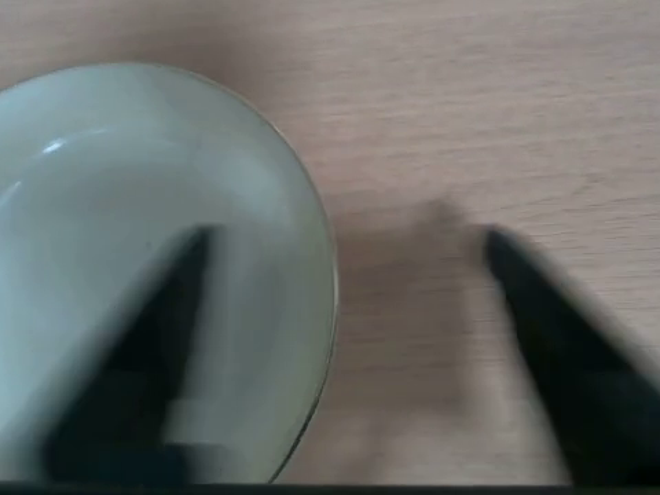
I need the actual distance from the surface at (66,193) to the surface at (65,90), not the on-screen one. [cm] Round it. Use a full sentence. From the surface at (66,193) to the surface at (65,90) it is 3 cm.
Where along the depth axis is the surface at (48,299), counting from the camera in cm? Round it. Use a full sentence. The z-distance from the camera to the surface at (48,299) is 15 cm.
What's the z-distance of the surface at (66,193) from the camera in cm? Round it. Use a full sentence. Judging by eye, the surface at (66,193) is 15 cm from the camera.
How far is the surface at (307,305) away from the surface at (385,110) in cm? Round it. Use a full sentence. The real-world distance between the surface at (307,305) and the surface at (385,110) is approximately 7 cm.
